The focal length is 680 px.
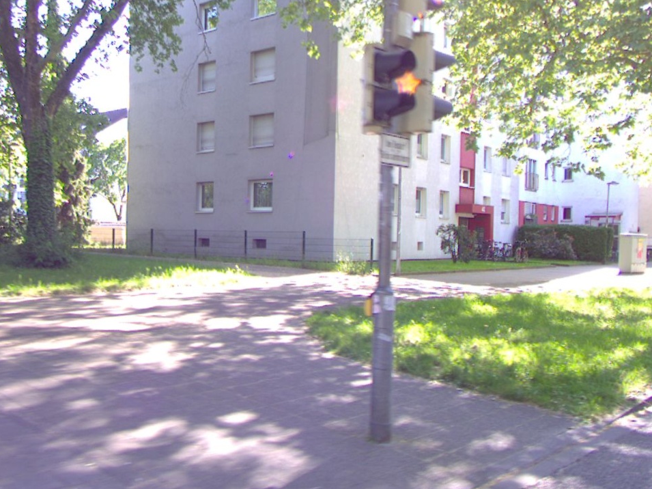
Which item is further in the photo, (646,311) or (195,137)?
(195,137)

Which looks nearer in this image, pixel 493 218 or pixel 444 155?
pixel 444 155

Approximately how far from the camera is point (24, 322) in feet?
27.5

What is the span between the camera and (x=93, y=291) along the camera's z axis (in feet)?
42.0

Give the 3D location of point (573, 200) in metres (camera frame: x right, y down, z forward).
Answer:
(17.08, -2.99, 52.42)

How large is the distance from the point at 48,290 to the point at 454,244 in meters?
21.2

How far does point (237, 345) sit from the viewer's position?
26.7 feet

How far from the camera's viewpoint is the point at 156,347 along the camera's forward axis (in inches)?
296

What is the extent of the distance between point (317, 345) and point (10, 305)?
514 cm

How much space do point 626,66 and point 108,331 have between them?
12.2 m

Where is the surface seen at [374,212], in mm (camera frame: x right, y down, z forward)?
(1970, -1300, 30103)

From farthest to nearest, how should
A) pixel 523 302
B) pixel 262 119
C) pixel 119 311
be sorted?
pixel 262 119 > pixel 523 302 > pixel 119 311

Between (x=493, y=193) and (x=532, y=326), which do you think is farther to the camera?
(x=493, y=193)

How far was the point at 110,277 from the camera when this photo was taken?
14066 mm

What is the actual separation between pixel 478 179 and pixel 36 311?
32518 mm

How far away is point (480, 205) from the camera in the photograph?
122 feet

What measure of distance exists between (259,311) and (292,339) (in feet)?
7.86

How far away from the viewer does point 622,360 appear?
845cm

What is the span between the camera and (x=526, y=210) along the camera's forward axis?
46.4m

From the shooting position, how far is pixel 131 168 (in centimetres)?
3442

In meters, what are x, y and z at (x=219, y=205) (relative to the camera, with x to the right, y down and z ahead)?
(-4.92, -1.72, 30.97)

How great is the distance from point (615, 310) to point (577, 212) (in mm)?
40336

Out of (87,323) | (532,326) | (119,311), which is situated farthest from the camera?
(532,326)
